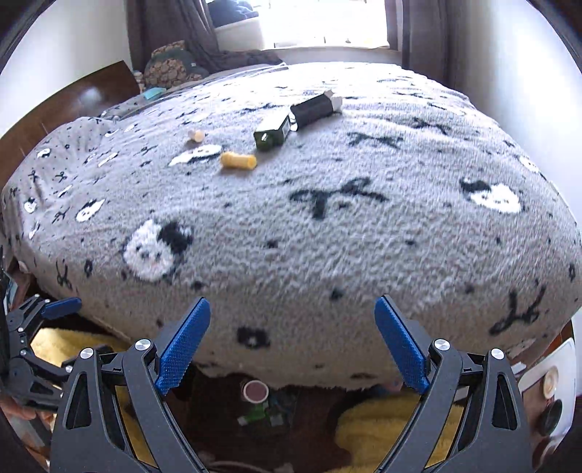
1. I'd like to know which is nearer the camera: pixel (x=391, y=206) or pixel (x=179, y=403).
Pixel (x=391, y=206), by the look of it.
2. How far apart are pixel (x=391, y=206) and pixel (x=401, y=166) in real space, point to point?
Just about 0.08 m.
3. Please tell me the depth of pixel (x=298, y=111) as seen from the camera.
I'd estimate 0.30 m.
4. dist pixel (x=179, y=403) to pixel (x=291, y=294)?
The distance is about 0.61 m.
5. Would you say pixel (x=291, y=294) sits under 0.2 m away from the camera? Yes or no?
yes
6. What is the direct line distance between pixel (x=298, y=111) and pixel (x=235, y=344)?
Somewhere around 0.32 m.
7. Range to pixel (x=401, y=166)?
Close to 0.22 m.
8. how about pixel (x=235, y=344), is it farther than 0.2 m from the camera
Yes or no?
no
